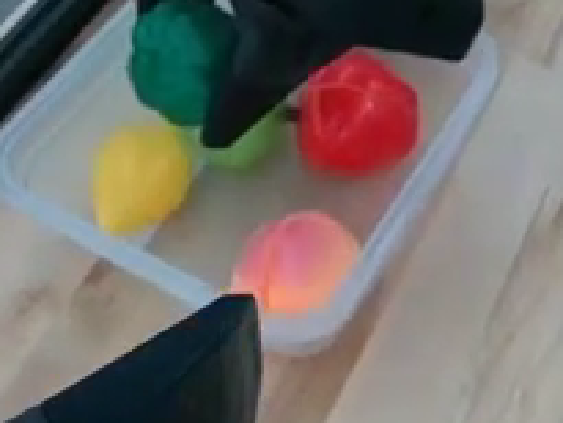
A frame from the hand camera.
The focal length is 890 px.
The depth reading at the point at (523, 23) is 47.4 cm.
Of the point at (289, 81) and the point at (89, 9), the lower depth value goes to the point at (289, 81).
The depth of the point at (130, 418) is 7.6 cm.
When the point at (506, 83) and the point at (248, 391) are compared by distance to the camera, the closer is the point at (248, 391).
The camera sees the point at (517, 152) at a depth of 42.8 cm.
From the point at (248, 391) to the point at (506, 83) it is 38.0 cm.
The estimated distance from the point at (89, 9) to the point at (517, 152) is 25.2 cm.
